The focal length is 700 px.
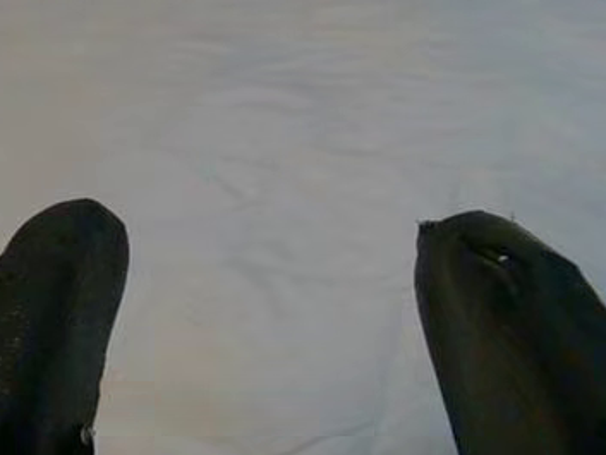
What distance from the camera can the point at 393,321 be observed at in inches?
14.72

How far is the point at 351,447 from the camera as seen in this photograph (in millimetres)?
333

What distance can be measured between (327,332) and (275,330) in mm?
26

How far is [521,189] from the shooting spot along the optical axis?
1.482 ft

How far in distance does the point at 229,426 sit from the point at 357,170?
201 millimetres

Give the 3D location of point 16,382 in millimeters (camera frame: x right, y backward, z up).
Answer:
(-26, -61, -14)

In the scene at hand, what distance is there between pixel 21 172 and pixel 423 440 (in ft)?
1.02

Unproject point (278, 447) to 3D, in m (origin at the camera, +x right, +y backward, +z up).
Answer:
(-0.012, -0.324, -0.100)

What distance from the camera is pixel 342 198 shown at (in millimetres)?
442

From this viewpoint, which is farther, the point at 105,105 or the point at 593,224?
the point at 105,105

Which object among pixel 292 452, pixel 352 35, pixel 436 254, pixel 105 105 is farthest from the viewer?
pixel 352 35

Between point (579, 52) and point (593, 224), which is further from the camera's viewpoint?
point (579, 52)

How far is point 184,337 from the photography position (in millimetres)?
354

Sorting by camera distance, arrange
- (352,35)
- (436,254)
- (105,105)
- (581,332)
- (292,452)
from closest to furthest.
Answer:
(581,332), (436,254), (292,452), (105,105), (352,35)

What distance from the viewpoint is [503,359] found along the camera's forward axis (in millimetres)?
78

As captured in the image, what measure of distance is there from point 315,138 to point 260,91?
7.9 cm

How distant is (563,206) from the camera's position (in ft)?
1.46

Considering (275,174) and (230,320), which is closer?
(230,320)

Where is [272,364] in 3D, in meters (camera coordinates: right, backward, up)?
(-0.016, -0.348, -0.067)

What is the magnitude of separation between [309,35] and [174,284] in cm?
32.3

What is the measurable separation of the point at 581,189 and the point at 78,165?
0.33 metres

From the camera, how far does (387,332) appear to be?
370mm

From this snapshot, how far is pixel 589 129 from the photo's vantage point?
0.50 m
